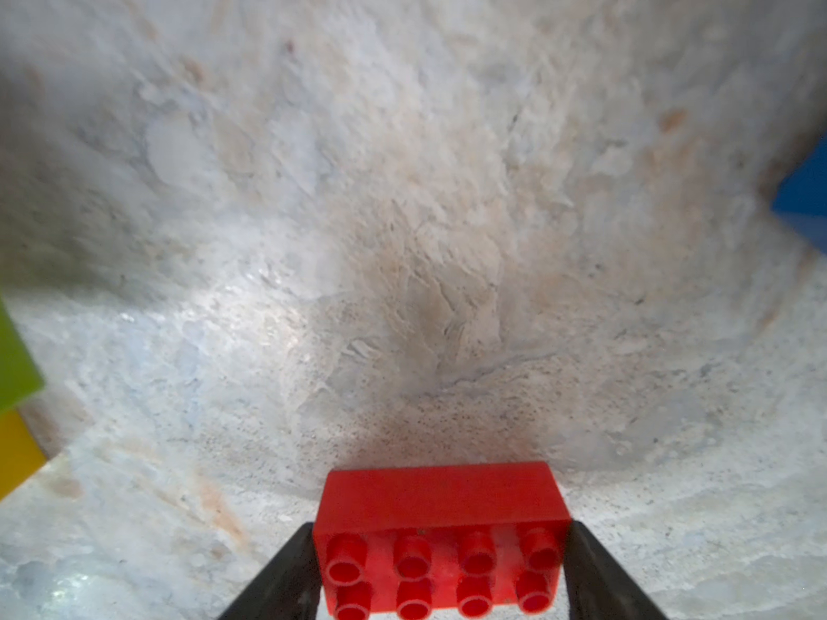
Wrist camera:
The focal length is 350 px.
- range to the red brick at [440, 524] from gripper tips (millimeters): 12
